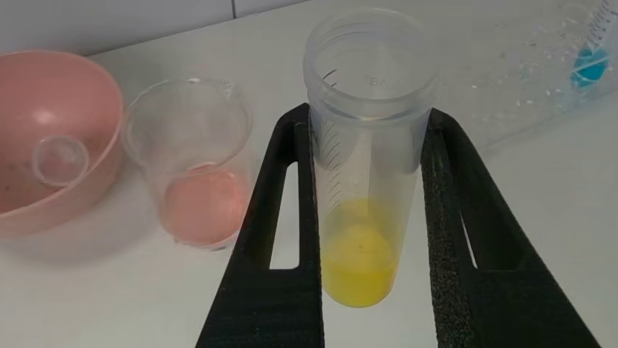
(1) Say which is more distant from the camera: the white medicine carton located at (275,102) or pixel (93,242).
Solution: white medicine carton not visible
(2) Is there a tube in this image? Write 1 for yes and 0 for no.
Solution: 1
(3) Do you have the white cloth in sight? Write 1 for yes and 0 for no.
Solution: 0
